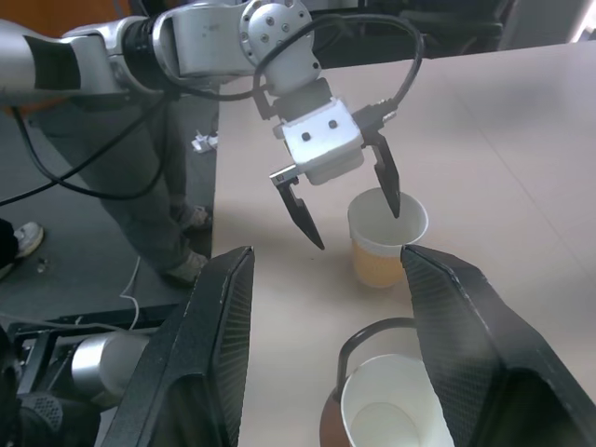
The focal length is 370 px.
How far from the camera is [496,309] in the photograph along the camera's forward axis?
2.64 inches

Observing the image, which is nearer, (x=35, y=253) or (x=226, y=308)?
(x=226, y=308)

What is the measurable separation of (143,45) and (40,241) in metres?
1.403

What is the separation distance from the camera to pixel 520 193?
1.474ft

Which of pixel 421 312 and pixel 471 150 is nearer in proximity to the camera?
pixel 421 312

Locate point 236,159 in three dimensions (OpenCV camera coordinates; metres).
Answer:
(-0.080, -0.091, 0.516)

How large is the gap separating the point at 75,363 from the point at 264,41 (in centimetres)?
37.2

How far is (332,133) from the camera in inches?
10.61

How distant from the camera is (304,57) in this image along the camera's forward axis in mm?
271

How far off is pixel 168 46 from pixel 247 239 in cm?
21.3

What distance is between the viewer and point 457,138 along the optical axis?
519 millimetres

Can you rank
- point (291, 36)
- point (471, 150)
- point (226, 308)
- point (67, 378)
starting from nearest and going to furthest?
point (226, 308), point (291, 36), point (67, 378), point (471, 150)

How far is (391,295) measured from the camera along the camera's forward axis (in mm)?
366

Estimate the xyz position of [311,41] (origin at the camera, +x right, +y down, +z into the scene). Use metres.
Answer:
(0.013, -0.136, 0.272)

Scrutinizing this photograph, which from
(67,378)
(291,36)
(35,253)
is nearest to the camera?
(291,36)

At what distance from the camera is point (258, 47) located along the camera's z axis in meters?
0.266

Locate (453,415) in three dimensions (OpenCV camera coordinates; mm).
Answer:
(32, 39, 74)

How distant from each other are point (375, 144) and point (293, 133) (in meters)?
0.070

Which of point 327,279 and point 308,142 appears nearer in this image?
point 308,142

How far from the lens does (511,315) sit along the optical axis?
6.6 cm

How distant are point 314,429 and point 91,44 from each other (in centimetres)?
36.4

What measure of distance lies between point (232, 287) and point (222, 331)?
0.46 inches

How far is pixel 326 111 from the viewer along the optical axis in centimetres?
27.5
